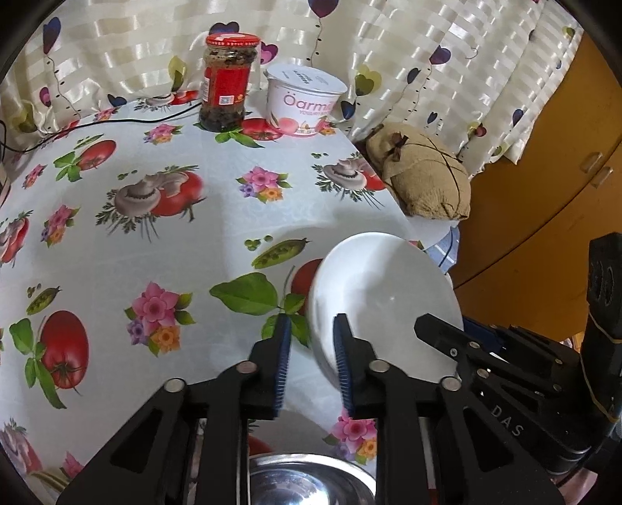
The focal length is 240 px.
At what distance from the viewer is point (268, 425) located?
0.441 feet

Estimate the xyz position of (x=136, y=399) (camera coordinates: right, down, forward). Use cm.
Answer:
(-12.1, 9.7, 11.3)

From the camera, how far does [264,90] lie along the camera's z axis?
36.7 cm

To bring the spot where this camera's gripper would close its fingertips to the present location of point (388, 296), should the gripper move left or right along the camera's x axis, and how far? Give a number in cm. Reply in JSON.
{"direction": "right", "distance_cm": 5.7}

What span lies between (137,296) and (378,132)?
1.854 feet

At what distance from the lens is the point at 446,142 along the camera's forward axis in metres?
0.61

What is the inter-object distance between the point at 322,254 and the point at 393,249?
0.253 ft

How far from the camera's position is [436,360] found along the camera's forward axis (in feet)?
0.44

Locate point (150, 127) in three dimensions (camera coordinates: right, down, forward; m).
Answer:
(-0.225, -0.188, 0.244)

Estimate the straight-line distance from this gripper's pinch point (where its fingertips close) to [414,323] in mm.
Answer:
81

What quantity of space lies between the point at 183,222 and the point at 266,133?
7.19 inches

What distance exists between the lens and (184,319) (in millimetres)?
154

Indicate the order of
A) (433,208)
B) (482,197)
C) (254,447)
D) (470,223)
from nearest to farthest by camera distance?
(254,447) → (433,208) → (482,197) → (470,223)

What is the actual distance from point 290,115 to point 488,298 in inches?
35.92

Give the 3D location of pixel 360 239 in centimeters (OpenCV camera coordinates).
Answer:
(3.1, -1.3, 14.1)

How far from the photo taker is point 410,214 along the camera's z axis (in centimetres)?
47.6

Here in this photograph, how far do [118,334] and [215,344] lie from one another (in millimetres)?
80

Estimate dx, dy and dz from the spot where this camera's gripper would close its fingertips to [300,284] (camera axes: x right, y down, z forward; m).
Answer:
(-0.007, -0.016, 0.065)

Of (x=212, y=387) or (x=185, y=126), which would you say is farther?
(x=185, y=126)

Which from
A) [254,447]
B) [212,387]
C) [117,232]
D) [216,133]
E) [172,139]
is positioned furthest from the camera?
[216,133]

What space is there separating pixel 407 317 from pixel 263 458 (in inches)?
5.23

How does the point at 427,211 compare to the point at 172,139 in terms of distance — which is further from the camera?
the point at 427,211

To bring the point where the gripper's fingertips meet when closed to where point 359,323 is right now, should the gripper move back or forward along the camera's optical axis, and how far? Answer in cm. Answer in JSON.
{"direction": "forward", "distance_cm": 3.1}

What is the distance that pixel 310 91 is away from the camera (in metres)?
0.24

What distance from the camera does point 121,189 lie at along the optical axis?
0.612ft

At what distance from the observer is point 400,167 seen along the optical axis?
1.471 feet
